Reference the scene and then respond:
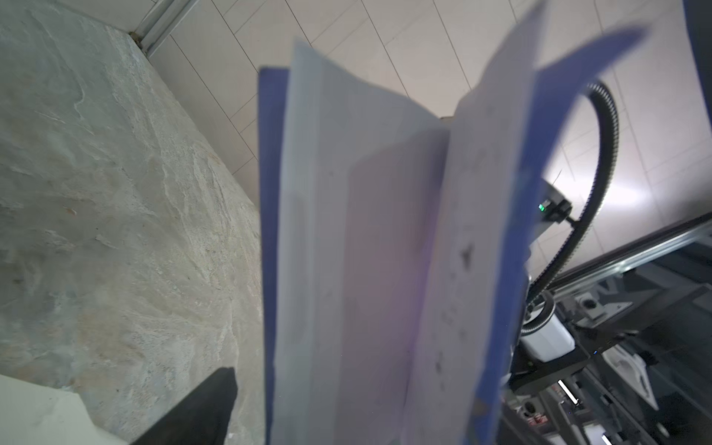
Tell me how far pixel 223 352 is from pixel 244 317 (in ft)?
0.223

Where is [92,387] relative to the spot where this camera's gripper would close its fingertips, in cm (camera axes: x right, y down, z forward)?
(-22.8, 7.7, 13.1)

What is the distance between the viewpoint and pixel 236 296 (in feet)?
1.390

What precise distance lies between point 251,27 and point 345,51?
0.214 meters

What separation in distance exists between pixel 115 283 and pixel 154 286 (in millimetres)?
41

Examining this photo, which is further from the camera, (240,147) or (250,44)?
(240,147)

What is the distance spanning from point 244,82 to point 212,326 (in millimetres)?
519

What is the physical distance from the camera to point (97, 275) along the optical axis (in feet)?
0.885

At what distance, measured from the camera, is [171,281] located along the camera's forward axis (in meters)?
0.338

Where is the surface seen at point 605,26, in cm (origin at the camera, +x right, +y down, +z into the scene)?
(52.5, -39.5, 50.0)

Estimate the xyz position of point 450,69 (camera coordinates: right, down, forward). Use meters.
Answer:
(0.237, -0.346, 0.546)

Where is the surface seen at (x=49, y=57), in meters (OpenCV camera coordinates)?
(-0.405, -0.234, 0.343)

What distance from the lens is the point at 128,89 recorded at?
1.449 ft

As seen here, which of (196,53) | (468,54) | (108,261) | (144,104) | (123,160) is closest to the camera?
(108,261)

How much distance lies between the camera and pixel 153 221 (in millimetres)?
359

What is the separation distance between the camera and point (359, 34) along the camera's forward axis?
0.540 metres

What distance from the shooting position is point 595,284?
644mm

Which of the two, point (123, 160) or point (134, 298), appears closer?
point (134, 298)

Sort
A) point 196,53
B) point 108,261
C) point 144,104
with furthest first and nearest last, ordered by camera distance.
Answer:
point 196,53, point 144,104, point 108,261

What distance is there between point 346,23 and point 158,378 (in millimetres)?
665

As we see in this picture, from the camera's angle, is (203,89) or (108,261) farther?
(203,89)

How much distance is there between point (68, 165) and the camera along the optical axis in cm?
29.7

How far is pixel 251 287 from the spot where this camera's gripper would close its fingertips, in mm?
413

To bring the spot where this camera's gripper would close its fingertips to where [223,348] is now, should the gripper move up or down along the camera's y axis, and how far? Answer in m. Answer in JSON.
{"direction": "down", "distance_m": 0.098}

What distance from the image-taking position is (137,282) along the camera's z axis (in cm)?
30.1

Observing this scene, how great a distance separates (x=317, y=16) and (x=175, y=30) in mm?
324

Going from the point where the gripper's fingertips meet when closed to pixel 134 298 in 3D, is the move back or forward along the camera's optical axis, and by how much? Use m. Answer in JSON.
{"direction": "forward", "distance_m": 0.195}
